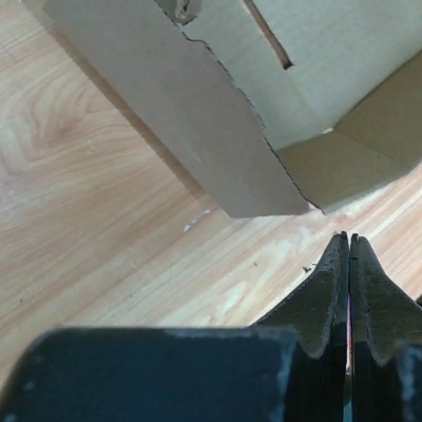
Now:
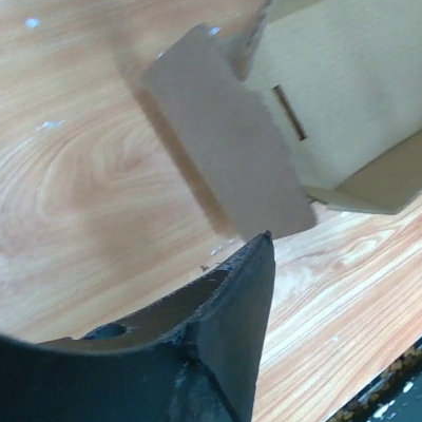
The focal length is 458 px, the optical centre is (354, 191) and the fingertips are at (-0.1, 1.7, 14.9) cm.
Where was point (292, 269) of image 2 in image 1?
[286, 231]
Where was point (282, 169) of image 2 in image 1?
[254, 142]
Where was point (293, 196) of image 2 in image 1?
[273, 174]
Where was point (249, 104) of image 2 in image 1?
[197, 57]
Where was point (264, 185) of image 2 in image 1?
[235, 160]
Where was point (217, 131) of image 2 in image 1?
[161, 88]
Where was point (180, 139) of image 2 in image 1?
[120, 93]
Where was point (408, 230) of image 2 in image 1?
out of view
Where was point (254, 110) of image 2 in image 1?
[206, 64]
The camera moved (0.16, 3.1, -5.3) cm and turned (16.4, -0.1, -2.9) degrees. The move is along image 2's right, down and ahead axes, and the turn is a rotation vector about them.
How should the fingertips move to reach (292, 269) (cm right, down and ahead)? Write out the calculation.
In image 1: (286, 231)
Lens distortion: small
Corrected for the turn = (286, 231) rotated by (-16.4, 0.1, 2.9) degrees = (277, 366)
Disparity in y = 366 - 269 = 97 px
Pixels from centre = 366 - 191 = 175 px
Depth = (focal length × move down - pixels from centre × move ahead) / disparity = (458 × 3.1 - 175 × (-5.3)) / 97 = (1419.8 - (-927.5)) / 97 = 2347.3 / 97 = 24.2 cm
Right of the camera = (x - centre x) × depth / focal length = (292 - 354) × 24.2 / 458 = -3.3 cm
Down from the camera = (y - centre y) × depth / focal length = (269 - 191) × 24.2 / 458 = 4.1 cm
From the fingertips = (right, down, depth) - fingertips = (-3.3, 4.1, 24.2) - (-0.1, 1.7, 14.9) = (-3.2, 2.4, 9.3) cm
Is that point where the fingertips would close? no
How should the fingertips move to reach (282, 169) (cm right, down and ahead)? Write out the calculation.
In image 1: (254, 142)
Lens distortion: small
Corrected for the turn = (254, 142) rotated by (-16.4, 0.1, 2.9) degrees = (253, 269)
Disparity in y = 269 - 169 = 100 px
Pixels from centre = 269 - 191 = 78 px
Depth = (focal length × move down - pixels from centre × move ahead) / disparity = (458 × 3.1 - 78 × (-5.3)) / 100 = (1419.8 - (-413.4)) / 100 = 1833.2 / 100 = 18.3 cm
Right of the camera = (x - centre x) × depth / focal length = (282 - 354) × 18.3 / 458 = -2.9 cm
Down from the camera = (y - centre y) × depth / focal length = (169 - 191) × 18.3 / 458 = -0.9 cm
From the fingertips = (right, down, depth) - fingertips = (-2.9, -0.9, 18.3) - (-0.1, 1.7, 14.9) = (-2.8, -2.6, 3.4) cm
Is that point where the fingertips would close? no
